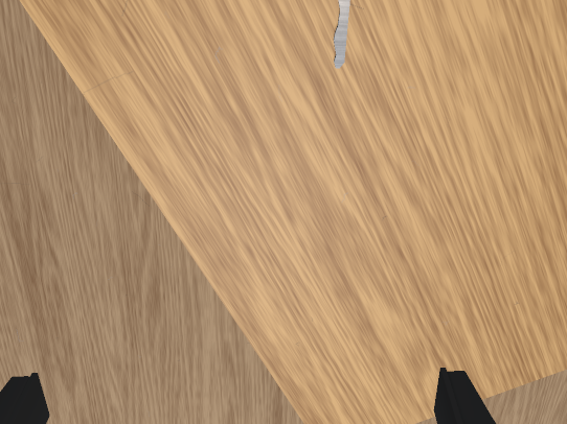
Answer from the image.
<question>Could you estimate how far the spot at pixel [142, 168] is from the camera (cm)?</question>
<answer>31.4 centimetres.</answer>
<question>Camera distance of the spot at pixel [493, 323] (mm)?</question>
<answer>370 millimetres.</answer>
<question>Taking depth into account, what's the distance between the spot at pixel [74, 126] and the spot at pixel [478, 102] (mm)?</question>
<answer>201 millimetres.</answer>
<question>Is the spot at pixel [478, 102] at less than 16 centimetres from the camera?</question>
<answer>Nope.</answer>
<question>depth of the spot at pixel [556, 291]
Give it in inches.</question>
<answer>14.2 inches.</answer>
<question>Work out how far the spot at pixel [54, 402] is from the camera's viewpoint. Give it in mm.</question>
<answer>392 millimetres.</answer>
